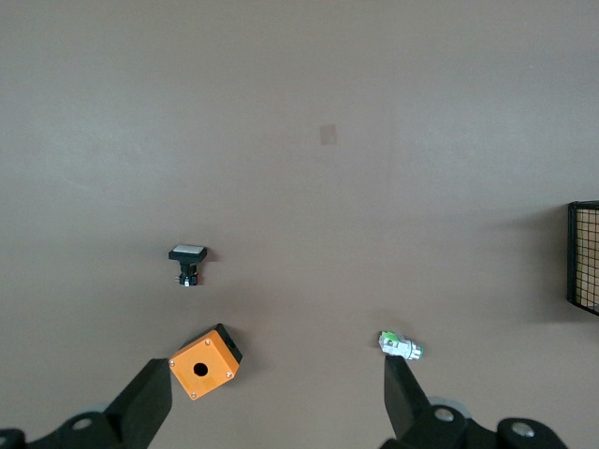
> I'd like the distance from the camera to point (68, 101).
559 millimeters
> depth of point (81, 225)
582 millimeters
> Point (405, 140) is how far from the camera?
545 millimeters
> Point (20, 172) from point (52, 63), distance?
180 millimeters
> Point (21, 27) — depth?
549 millimeters
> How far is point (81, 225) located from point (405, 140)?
529 millimeters
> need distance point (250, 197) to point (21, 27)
431 millimeters
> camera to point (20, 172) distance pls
575 millimeters
